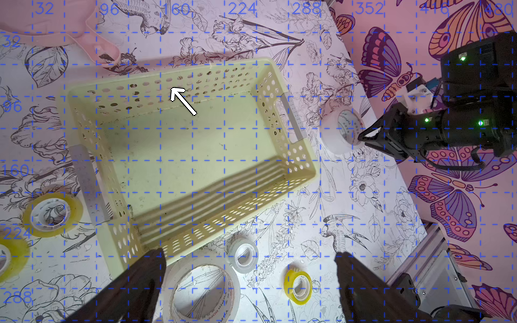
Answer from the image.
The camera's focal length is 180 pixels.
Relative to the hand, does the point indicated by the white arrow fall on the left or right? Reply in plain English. The point indicated by the white arrow? left.
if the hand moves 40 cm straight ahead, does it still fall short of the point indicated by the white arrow No.
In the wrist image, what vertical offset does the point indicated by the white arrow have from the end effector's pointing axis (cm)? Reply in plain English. 5.2 cm up relative to the gripper axis.
